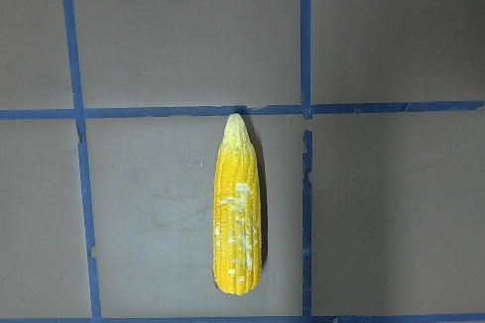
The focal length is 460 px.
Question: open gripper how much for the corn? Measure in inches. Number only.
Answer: 1.8

